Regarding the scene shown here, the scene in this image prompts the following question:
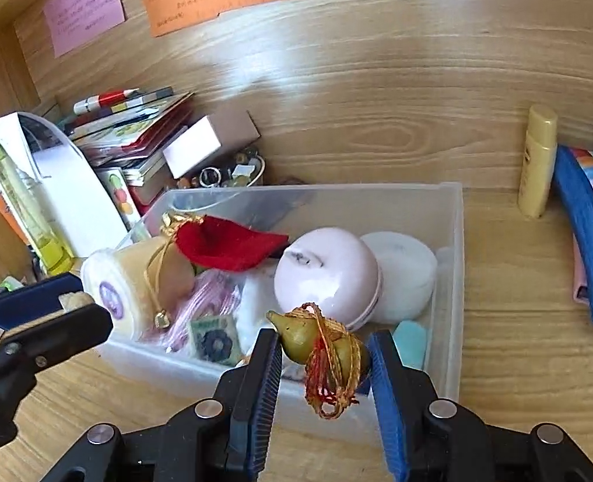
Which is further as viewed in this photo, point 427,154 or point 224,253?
point 427,154

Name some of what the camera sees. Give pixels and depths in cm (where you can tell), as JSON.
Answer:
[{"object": "clear plastic bin", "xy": [453, 273]}, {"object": "pink apple-shaped case", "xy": [327, 276], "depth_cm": 18.7}, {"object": "small olive gourd charm", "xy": [320, 341], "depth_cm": 11.3}, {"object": "red pouch", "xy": [225, 241], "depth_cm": 25.5}, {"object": "yellow-green bottle", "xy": [27, 203], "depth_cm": 35.0}, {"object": "yellow tube", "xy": [537, 162], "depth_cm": 25.1}]

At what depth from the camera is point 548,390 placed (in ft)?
0.557

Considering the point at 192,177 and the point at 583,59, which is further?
the point at 192,177

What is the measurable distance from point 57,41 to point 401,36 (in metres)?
0.440

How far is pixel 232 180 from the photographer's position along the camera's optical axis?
13.39 inches

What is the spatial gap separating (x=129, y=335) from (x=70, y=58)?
0.401 m

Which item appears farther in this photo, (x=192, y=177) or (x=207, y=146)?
(x=192, y=177)

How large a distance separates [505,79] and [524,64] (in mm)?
24

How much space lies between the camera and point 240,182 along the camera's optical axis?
335 millimetres

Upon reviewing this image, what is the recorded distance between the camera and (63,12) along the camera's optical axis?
12.78 inches

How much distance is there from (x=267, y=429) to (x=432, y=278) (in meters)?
0.181

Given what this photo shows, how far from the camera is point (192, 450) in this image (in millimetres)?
61

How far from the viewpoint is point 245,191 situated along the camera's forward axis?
288 millimetres

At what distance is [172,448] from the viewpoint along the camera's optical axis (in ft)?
0.202

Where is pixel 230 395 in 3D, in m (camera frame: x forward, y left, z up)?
(0.084, 0.017, -0.039)

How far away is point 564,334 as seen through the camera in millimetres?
195

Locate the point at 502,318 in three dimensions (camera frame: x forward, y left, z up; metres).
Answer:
(0.222, -0.146, -0.054)
